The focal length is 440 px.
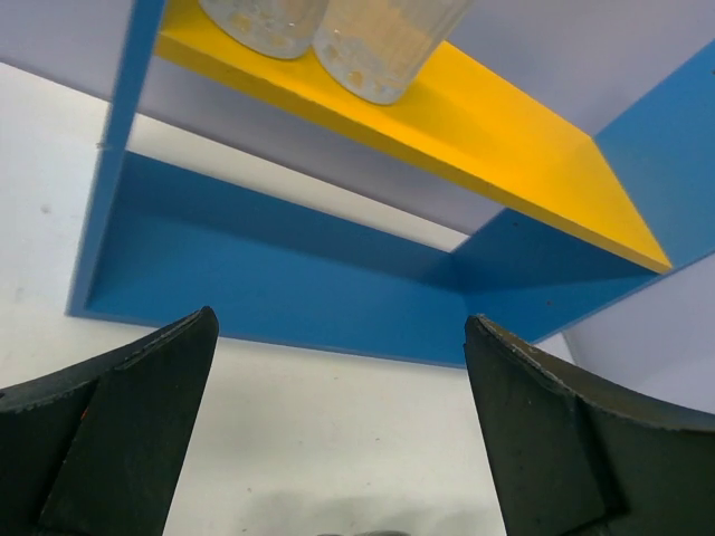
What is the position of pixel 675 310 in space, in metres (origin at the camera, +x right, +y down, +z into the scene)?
(0.539, 0.068, 0.730)

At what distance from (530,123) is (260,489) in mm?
420

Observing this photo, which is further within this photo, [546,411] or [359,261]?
[359,261]

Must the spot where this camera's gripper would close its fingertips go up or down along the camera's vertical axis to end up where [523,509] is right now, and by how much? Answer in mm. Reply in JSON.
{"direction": "down", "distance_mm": 36}

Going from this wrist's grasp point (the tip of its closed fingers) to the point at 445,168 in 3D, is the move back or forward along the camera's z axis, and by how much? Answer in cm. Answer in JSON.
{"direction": "forward", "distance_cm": 13.3}

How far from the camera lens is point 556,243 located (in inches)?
21.96

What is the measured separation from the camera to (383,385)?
1.668 ft

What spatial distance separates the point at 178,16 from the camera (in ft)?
0.665

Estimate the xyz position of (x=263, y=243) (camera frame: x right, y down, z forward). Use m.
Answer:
(-0.107, -0.031, 0.506)

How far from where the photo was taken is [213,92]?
51.6 centimetres

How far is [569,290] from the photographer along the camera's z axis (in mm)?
528

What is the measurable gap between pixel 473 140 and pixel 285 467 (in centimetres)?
32.2

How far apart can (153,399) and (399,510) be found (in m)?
0.402

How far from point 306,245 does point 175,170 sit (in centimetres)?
17.2

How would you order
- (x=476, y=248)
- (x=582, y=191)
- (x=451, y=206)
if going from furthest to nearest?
(x=451, y=206) > (x=476, y=248) > (x=582, y=191)

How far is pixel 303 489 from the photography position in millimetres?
394

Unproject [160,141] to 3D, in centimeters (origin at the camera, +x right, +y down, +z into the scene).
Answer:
(-22.9, -15.2, 50.9)

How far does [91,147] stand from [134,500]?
1.513 ft

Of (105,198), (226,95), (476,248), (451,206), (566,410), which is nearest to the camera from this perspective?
(566,410)

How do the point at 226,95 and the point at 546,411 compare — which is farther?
the point at 226,95

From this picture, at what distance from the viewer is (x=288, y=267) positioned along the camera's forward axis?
510 mm

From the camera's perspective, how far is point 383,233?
25.41 inches

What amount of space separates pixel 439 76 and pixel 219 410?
1.122ft

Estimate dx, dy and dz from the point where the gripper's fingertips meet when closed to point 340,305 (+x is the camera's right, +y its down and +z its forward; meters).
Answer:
(-0.013, 0.024, 0.373)

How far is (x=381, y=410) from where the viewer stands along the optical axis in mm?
488

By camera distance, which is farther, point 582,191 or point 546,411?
point 582,191

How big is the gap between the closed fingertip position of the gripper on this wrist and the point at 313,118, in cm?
13.8
